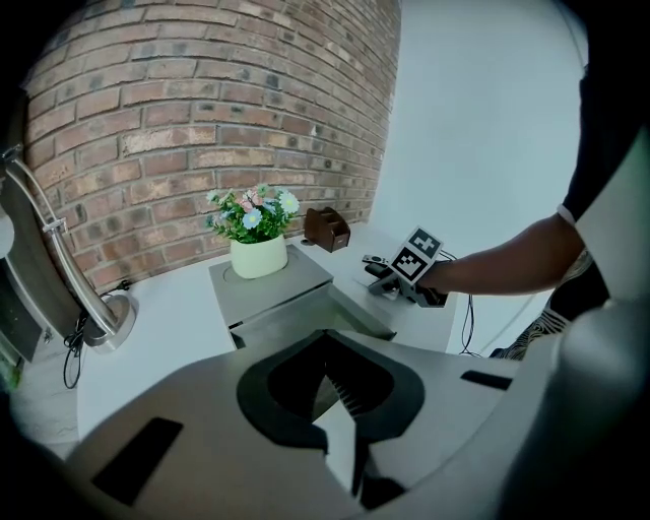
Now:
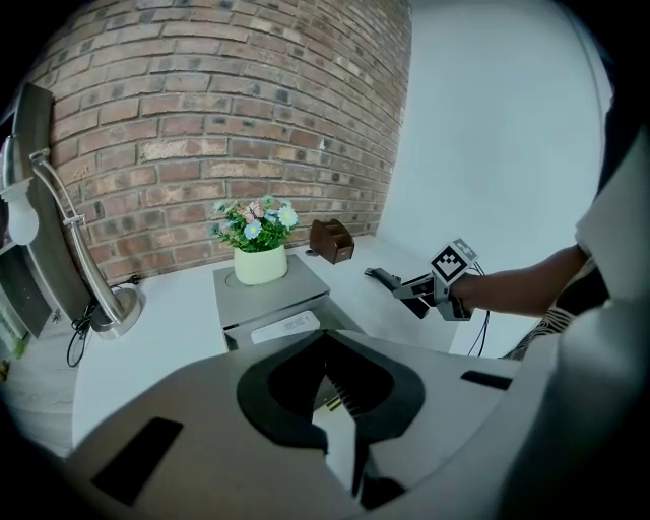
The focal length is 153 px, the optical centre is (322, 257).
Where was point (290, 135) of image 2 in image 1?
[282, 121]
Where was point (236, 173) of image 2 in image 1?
[226, 162]
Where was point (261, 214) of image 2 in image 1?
[259, 202]
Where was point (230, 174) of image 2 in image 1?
[219, 163]
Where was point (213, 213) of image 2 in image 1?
[204, 206]
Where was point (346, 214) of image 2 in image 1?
[339, 202]
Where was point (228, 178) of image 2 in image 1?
[217, 167]
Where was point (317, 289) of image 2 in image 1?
[320, 278]
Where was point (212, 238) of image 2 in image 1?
[205, 232]
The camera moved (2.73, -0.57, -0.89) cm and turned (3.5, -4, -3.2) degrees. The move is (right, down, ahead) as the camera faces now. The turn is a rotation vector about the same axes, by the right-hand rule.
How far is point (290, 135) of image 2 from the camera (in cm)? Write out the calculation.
In image 1: (282, 121)
Lens distortion: too large to triangulate
Depth by eye ~ 40.4 cm
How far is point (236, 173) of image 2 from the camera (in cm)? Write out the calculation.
In image 1: (226, 162)
Lens distortion: too large to triangulate
Depth by eye ~ 37.1 cm
